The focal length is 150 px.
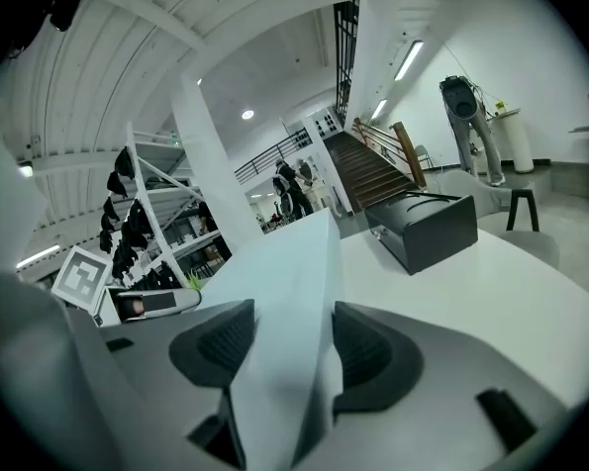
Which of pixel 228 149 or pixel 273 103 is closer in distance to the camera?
pixel 273 103

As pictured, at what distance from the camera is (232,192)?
115.2cm

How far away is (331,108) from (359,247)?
8418mm

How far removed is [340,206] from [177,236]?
20.872 ft

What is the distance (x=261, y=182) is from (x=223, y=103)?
12.347ft

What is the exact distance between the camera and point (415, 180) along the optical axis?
7.706 feet

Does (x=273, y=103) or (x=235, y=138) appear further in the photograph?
(x=235, y=138)

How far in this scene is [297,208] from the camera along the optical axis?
2964mm

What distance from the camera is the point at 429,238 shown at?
0.181 metres

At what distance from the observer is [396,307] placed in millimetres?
174

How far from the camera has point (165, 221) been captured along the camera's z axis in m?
1.458

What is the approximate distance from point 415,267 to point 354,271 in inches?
4.85

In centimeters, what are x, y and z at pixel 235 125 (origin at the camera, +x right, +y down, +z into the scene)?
(-272.8, -502.8, 559.9)

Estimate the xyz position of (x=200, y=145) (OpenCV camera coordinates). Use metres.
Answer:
(-0.770, -0.726, 0.986)

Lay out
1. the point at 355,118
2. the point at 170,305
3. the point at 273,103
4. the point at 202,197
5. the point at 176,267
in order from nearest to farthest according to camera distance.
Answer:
the point at 170,305
the point at 176,267
the point at 202,197
the point at 355,118
the point at 273,103

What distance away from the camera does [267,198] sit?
277.55 inches

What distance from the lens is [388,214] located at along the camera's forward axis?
29.7 centimetres

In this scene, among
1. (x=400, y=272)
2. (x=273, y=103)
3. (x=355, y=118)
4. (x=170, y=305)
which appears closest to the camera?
(x=170, y=305)

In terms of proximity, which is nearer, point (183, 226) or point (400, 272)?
point (400, 272)

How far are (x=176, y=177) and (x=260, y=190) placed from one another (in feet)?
12.786

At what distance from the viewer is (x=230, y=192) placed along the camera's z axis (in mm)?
1137

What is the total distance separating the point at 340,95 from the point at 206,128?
5.681 m

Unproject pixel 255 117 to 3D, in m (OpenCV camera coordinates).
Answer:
(-1.786, -5.429, 5.646)
